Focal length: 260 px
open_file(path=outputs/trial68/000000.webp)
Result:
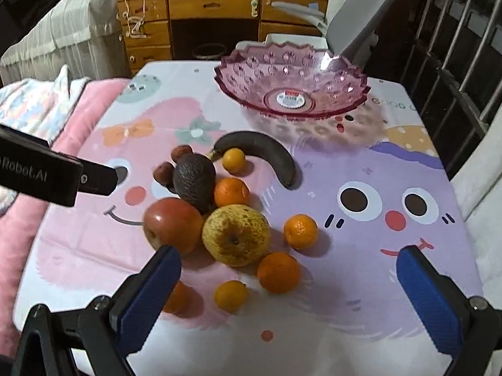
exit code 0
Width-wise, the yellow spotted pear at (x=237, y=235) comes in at 2.9 inches.
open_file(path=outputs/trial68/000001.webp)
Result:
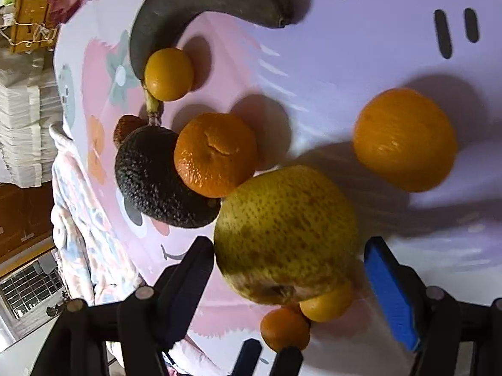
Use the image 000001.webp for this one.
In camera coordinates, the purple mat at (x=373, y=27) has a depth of 4.0 inches.
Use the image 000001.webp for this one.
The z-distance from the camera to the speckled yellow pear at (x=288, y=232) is 3.7 inches.
